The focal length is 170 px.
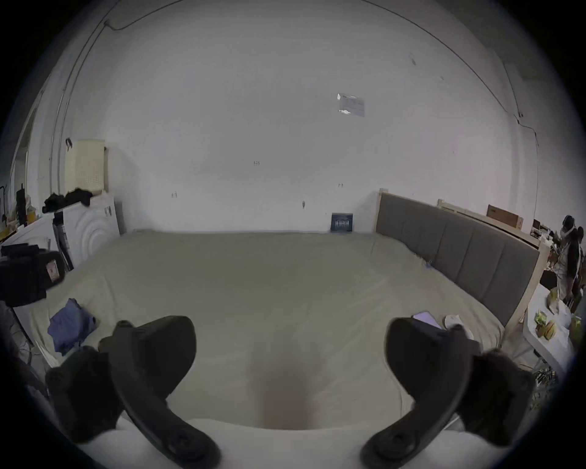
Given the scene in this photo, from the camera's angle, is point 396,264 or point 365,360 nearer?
point 365,360

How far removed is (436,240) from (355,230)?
2.366ft

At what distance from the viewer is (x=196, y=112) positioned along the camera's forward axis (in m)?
0.911

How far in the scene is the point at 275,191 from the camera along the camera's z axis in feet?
3.859

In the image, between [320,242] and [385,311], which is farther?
[320,242]

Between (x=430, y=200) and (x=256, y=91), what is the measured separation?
179.3cm

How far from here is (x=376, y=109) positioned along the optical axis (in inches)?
40.59

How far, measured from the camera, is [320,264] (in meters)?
0.756

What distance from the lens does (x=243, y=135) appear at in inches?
40.28

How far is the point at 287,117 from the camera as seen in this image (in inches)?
39.89

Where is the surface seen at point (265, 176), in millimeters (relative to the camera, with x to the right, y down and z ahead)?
(-185, -397, 1135)

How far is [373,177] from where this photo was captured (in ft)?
3.986

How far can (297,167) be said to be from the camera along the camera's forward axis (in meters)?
1.139

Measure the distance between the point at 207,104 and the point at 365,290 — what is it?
1458 mm

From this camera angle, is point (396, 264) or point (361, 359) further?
point (396, 264)

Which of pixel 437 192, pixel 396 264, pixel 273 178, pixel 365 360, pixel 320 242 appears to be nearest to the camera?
pixel 365 360

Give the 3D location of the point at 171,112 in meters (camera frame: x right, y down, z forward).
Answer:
(-0.908, -0.919, 0.869)

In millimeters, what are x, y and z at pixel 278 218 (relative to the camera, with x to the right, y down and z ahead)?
(-105, -117, 1239)

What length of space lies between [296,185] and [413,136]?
1.159 meters

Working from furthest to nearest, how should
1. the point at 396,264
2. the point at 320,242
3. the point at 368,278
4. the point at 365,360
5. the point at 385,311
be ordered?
the point at 320,242 > the point at 396,264 > the point at 368,278 > the point at 385,311 > the point at 365,360

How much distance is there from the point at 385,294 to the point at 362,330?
20.0cm

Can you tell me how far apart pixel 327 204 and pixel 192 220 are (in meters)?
1.020

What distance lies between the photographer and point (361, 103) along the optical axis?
101.1cm
